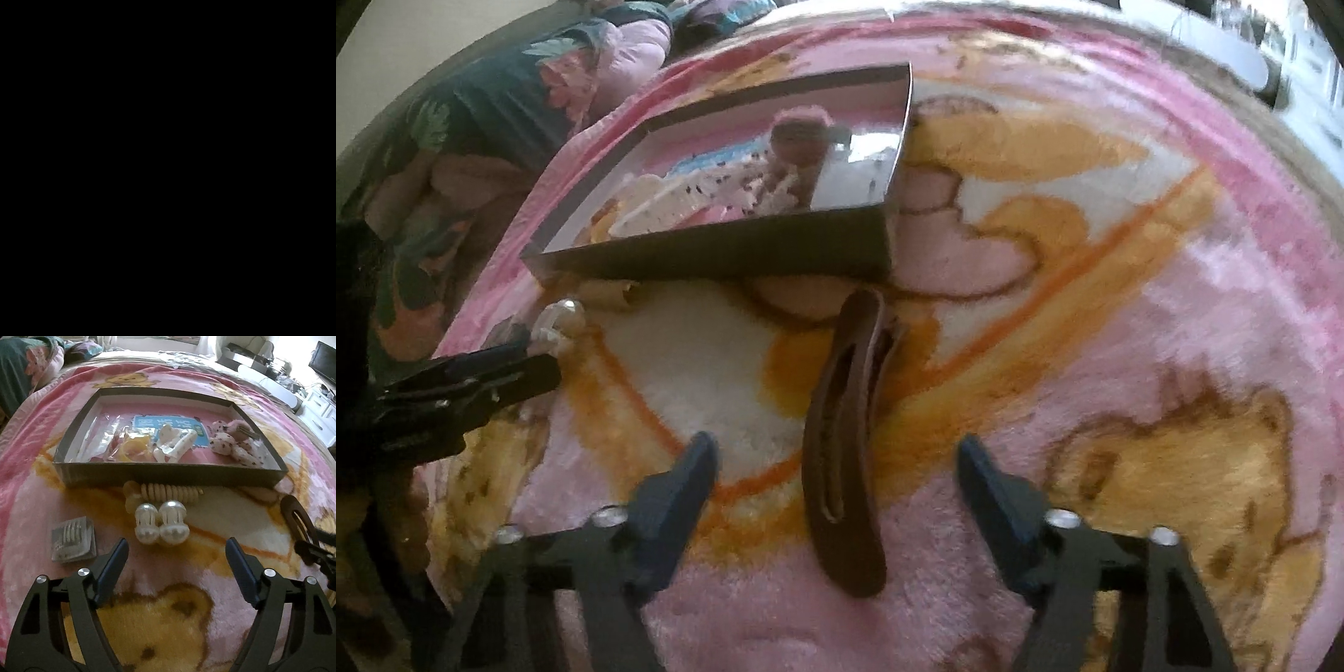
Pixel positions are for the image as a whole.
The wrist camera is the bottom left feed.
- nearest to cam (the beige spiral hair clip near column 168, row 492|the point at column 162, row 398): The beige spiral hair clip near column 168, row 492.
- spatial distance the grey box near column 171, row 476 to the beige spiral hair clip near column 168, row 492: 0.7 inches.
- excess range of the point at column 84, row 387 relative to the point at column 168, row 447: 5.9 inches.
- Euclidean the point at column 162, row 398–the point at column 168, row 447: 7.5 inches.
